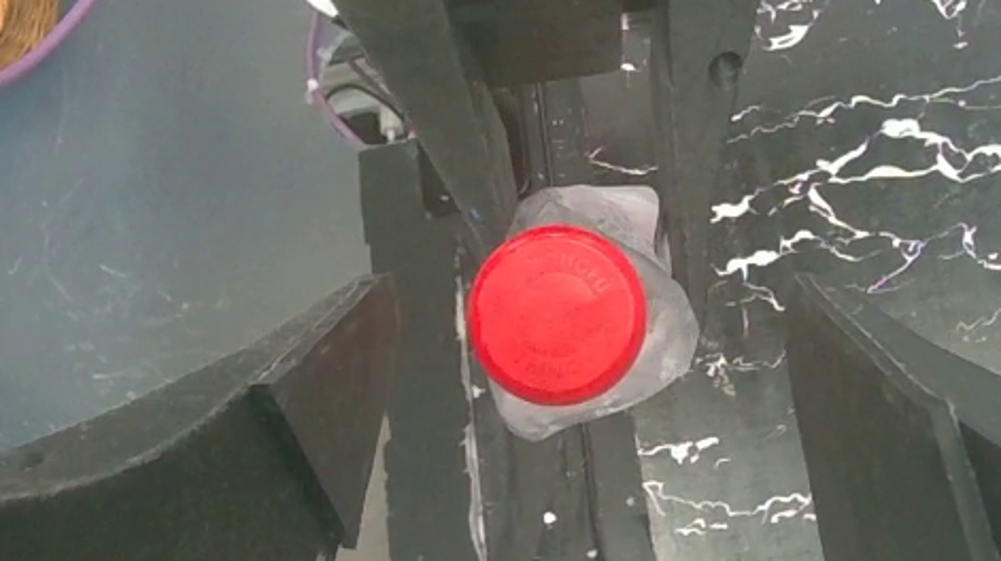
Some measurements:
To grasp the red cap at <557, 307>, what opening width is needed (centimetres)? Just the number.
3.0

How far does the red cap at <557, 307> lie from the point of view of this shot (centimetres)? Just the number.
15.8

